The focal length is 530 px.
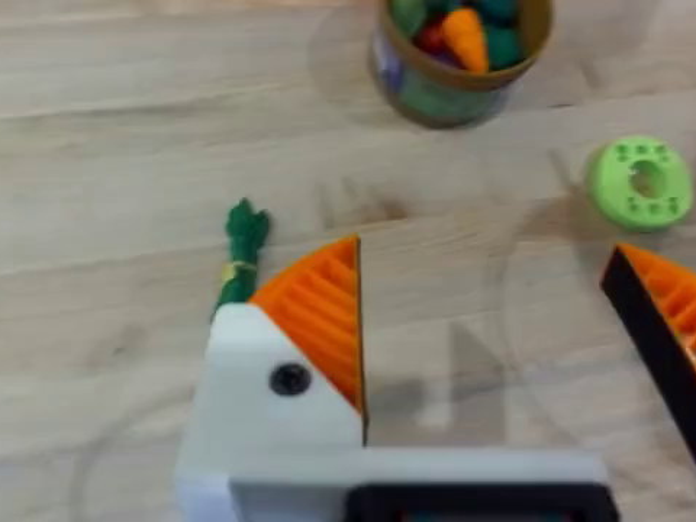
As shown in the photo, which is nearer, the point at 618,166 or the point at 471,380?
the point at 471,380

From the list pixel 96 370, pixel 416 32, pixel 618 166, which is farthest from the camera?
pixel 618 166

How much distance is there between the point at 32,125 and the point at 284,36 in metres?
0.256

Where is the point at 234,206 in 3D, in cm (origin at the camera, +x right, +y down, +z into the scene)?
(-9.9, -4.8, 46.4)

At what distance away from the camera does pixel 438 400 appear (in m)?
0.427

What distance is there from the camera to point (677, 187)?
1.624 ft

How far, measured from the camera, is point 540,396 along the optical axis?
436mm

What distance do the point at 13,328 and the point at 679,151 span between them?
2.107 ft

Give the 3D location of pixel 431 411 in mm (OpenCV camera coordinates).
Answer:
(67, 121, 424)

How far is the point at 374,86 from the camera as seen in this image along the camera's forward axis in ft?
1.772

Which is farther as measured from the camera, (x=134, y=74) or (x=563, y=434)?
(x=134, y=74)

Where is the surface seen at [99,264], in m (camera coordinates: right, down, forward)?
(-0.206, 0.003, 0.443)

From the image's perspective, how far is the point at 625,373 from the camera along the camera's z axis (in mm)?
449

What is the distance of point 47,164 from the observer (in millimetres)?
473

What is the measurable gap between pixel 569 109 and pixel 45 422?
55.8 cm

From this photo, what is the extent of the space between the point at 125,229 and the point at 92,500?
213 mm

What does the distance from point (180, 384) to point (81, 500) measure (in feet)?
0.333

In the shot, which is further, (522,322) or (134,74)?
(134,74)

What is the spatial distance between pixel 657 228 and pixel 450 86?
0.805ft

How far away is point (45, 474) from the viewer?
38.1 cm

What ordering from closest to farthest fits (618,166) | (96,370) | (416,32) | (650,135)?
(96,370) → (416,32) → (618,166) → (650,135)

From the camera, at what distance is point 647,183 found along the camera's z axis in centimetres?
51.3

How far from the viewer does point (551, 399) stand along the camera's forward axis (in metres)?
0.436
